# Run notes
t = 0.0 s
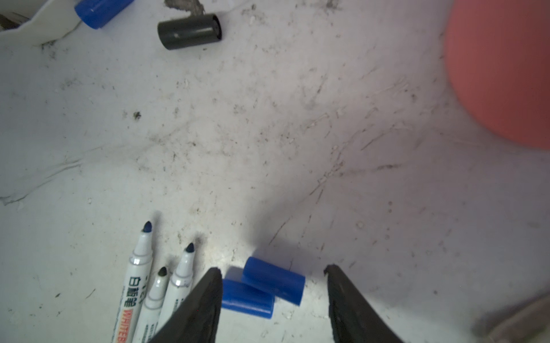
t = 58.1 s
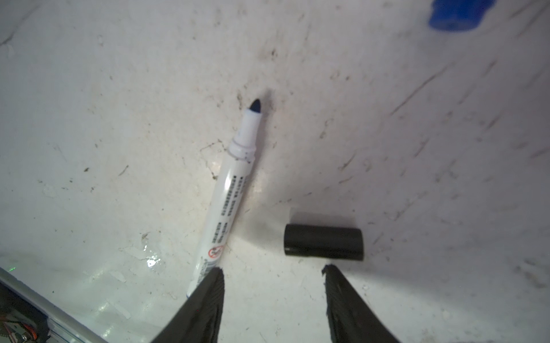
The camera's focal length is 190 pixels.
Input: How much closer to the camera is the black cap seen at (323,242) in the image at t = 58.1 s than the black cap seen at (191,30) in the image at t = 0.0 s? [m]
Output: 0.02 metres
